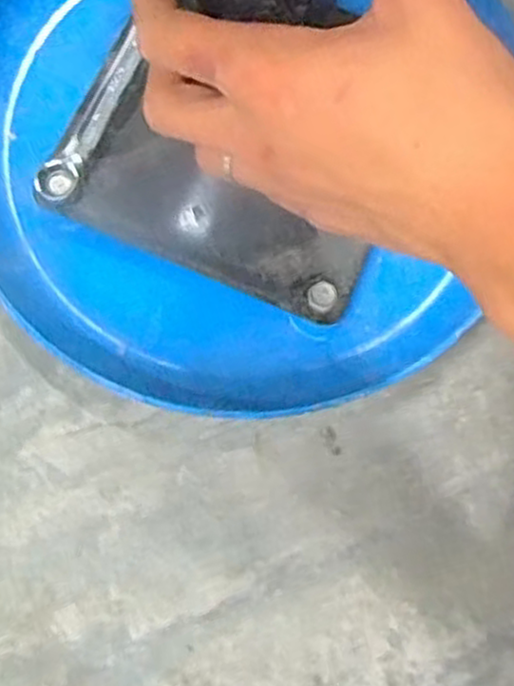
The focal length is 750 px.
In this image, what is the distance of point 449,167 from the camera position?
195 mm

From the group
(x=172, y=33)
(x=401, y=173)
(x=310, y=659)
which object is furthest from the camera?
(x=310, y=659)

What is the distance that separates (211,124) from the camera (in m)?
0.243

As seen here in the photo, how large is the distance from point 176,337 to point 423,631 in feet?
0.600

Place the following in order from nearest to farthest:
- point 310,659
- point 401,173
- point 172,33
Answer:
1. point 401,173
2. point 172,33
3. point 310,659

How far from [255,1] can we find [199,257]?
0.451 feet

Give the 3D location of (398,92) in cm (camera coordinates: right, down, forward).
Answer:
(3.8, -6.7, 20.0)

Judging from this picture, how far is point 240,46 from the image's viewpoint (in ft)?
0.708

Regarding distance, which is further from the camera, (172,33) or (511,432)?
(511,432)

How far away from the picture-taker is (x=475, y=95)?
194 millimetres

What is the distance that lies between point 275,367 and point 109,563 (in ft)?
0.396

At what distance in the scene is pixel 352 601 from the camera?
355 mm

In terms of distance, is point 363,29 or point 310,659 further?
point 310,659

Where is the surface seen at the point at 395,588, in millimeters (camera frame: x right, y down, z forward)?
(66, 116, 356)

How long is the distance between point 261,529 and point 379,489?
60 millimetres

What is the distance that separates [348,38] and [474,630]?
0.274 m

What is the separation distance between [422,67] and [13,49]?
280mm

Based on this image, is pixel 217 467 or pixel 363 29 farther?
pixel 217 467

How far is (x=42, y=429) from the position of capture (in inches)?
14.59

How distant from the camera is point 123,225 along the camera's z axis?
36.8 centimetres

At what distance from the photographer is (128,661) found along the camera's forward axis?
1.146 feet

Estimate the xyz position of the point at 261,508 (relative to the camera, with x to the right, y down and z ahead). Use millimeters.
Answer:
(3, 79, 363)

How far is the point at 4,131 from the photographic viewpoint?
0.394 metres
